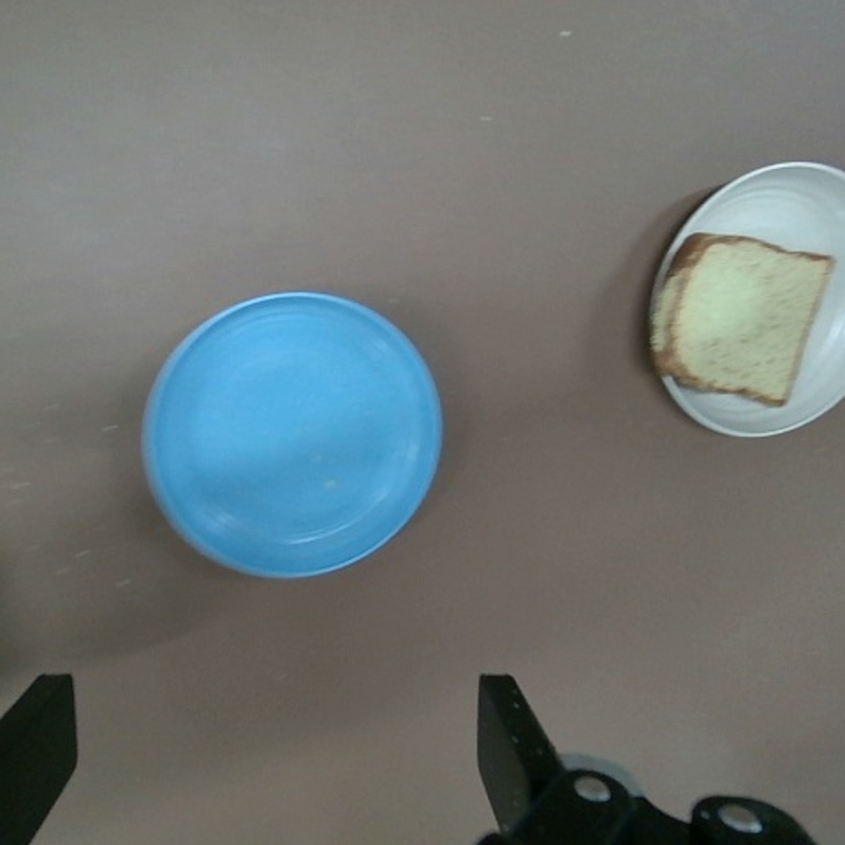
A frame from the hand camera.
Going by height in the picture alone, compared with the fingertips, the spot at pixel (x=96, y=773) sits lower.
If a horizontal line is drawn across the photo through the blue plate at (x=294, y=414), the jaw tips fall below it.
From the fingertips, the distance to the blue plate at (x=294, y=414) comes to 12.7 in.
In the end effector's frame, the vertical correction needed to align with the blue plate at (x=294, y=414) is 1.8 in up.
